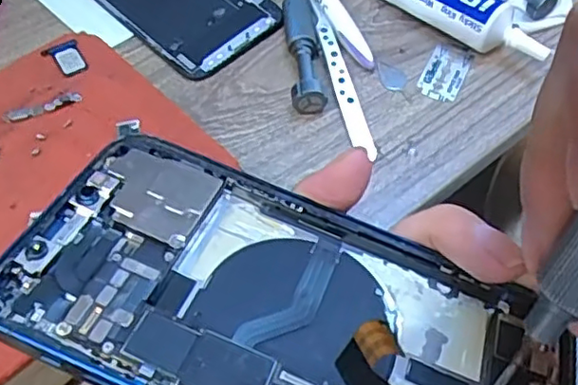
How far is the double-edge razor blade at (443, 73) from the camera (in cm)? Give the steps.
Opposite edges: (455, 47), (432, 99)
Real span: about 3.1 cm
Span in the image = sqrt((455 - 432)^2 + (99 - 47)^2) = 57 px
Focal length: about 620 px
Distance from the camera = focal length * real span / span in the image = 620 * 3.1 / 57 = 33.7 cm
